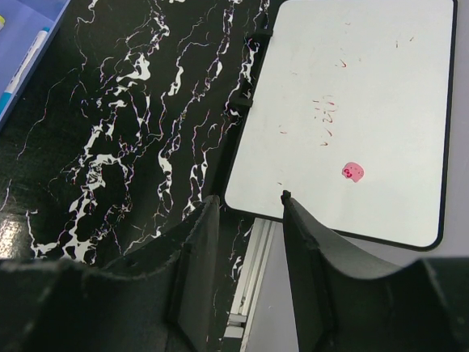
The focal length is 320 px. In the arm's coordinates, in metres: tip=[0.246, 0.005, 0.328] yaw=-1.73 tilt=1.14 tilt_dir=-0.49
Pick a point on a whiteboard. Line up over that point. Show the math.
Whiteboard: pixel (352, 88)
Spot straight below the gripper: (109, 211)
Error right in the image ≈ 0.311 m
Error up in the image ≈ 0.186 m
Image right, in the arm's axes = (cos(yaw), sin(yaw)) = (cos(-1.73), sin(-1.73)) = (-0.159, -0.987)
Image up, in the arm's axes = (-sin(yaw), cos(yaw)) = (0.987, -0.159)
Move = error right × image right + error up × image up = 0.311 × (-0.159, -0.987) + 0.186 × (0.987, -0.159) = (0.134, -0.337) m
Goal = tip + move = (0.246, 0.005) + (0.134, -0.337) = (0.380, -0.332) m
Distance to move = √(0.134² + (-0.337)²) = 0.363 m
Lined up before the move (within 0.02 m)? 0.363 ≥ 0.02, so no
